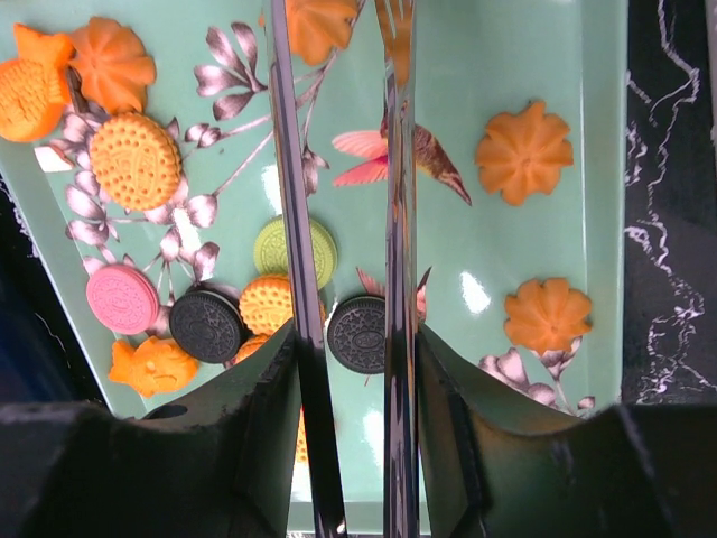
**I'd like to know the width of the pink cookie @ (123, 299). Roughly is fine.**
A gripper closing on the pink cookie @ (123, 299) needs an opening of about 4 centimetres.

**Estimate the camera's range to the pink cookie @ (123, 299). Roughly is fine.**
The estimated depth of the pink cookie @ (123, 299) from the camera is 26 centimetres.

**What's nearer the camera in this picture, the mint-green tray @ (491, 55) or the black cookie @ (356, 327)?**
Comparing how far the mint-green tray @ (491, 55) and the black cookie @ (356, 327) are from the camera, the nearer is the mint-green tray.

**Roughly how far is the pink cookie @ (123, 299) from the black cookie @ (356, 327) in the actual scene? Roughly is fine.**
The actual distance between the pink cookie @ (123, 299) and the black cookie @ (356, 327) is close to 14 centimetres.

